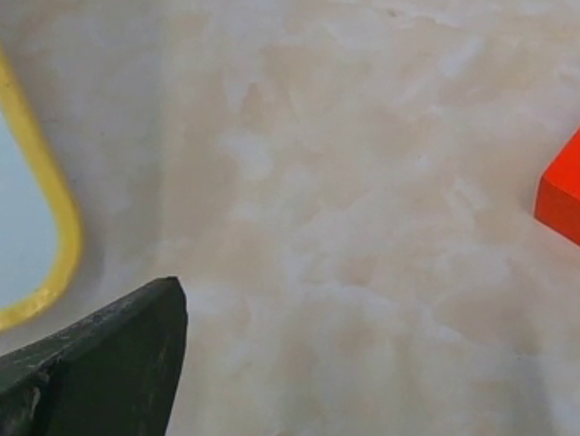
Query: Where along the depth axis is point x=296, y=425, counting from the camera? Report lengths in cm. A rough figure will do. Return JSON.
Result: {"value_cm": 21}
Query: Work out how far point x=458, y=347 is from the camera's viewpoint. Report lengths in cm. A rough figure will do. Return JSON.
Result: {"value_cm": 21}
Query: From where this photo was taken, how far away is point x=547, y=46? Report lengths in cm. A rough figure will do. Return JSON.
Result: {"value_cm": 26}
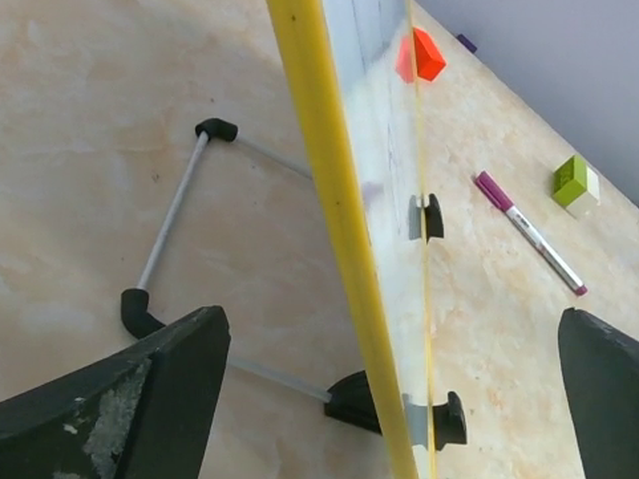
Query: Where along the depth axis is point x=97, y=21, counting from the camera? Report lengths in cm. A rough figure will do. Return JSON.
Result: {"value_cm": 36}
Query: Work out how far point x=39, y=410 is from the camera's viewpoint. Report lengths in cm. A rough figure will do. Return JSON.
Result: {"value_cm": 8}
Query: From where this photo was taken, how far away is point x=403, y=413? Report lengths in cm. A rough figure will do. Return JSON.
Result: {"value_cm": 13}
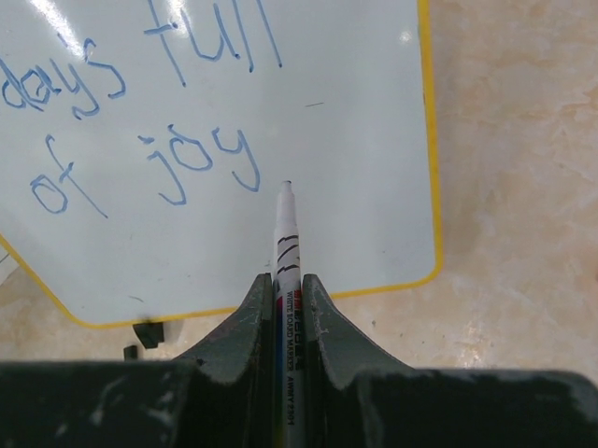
Query: Where along the depth axis is point x=10, y=97, counting from the camera? Report lengths in cm. A rough figure will do. Return JSON.
Result: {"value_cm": 25}
Query: Work out how far point x=263, y=218 is from the camera's viewpoint. Report lengths in cm. A rough figure will do. Return JSON.
Result: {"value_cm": 30}
Query: From where this photo was taken, how far away is point x=499, y=279? Report lengths in cm. A rough figure will do. Return JSON.
Result: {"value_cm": 35}
